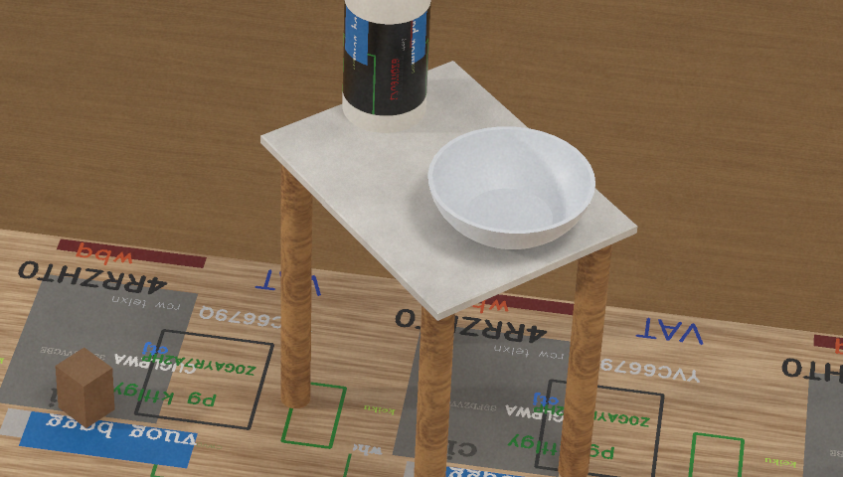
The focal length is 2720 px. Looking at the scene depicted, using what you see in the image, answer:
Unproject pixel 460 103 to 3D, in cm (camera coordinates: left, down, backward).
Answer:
(-2.7, -9.4, -189.6)

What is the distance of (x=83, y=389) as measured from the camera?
195.8 cm

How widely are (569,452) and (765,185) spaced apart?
153.5cm

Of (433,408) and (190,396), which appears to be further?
(190,396)

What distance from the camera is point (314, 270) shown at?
2.12 meters

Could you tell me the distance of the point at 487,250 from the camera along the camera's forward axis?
1.78 metres

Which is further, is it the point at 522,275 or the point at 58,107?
the point at 58,107

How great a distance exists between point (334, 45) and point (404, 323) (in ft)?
5.16

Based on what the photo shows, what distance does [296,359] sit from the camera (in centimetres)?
197.4

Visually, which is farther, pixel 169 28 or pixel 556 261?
pixel 169 28

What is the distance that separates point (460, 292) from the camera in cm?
174.7

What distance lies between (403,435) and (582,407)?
150 millimetres

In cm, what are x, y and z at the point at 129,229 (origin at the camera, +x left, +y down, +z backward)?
(35.6, -1.2, -332.1)

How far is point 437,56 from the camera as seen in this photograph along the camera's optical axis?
360.7cm

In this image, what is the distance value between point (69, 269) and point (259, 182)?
1288 millimetres

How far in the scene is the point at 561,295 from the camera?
3.26 metres

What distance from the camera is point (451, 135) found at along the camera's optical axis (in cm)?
186.9
